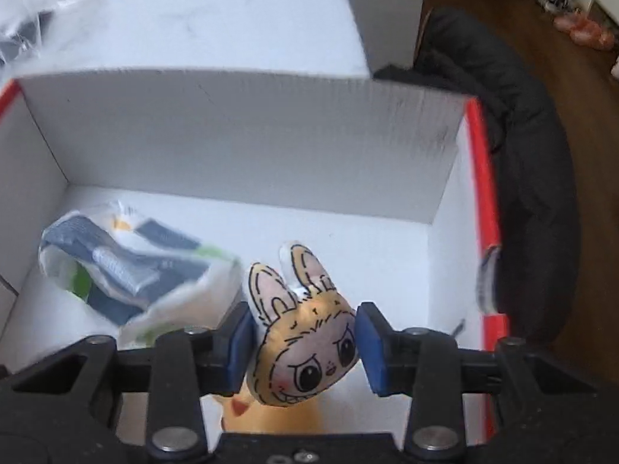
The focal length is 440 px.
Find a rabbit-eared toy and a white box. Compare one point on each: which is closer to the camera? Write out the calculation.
Rabbit-eared toy: at (302, 337), depth ≈ 13.2 cm
White box: at (222, 123), depth ≈ 24.9 cm
Compare the depths: 13.2 < 24.9
Answer: rabbit-eared toy
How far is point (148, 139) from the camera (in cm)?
26.6
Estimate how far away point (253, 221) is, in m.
0.29
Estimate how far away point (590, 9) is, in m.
1.93
